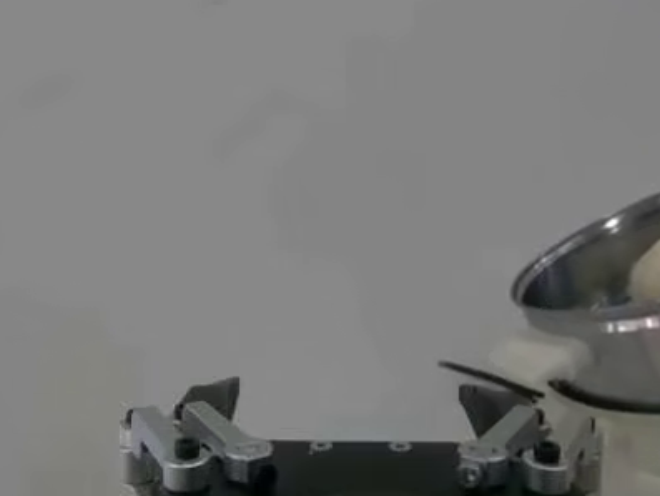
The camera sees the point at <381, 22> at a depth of 0.630 m.
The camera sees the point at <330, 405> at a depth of 0.658 m.
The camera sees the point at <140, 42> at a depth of 0.616 m.
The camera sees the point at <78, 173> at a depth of 0.621 m.
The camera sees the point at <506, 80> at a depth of 0.647 m.
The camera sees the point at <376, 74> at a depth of 0.633 m.
